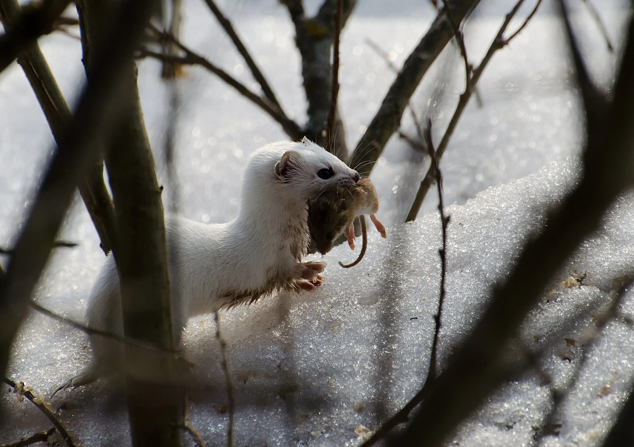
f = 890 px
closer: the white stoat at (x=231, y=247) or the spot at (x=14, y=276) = spot at (x=14, y=276)
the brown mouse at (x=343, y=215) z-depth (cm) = 49.8
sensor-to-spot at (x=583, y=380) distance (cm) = 38.1
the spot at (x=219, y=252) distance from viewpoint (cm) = 47.8
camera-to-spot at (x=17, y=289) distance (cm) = 28.5
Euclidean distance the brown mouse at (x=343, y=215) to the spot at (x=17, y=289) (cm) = 24.1
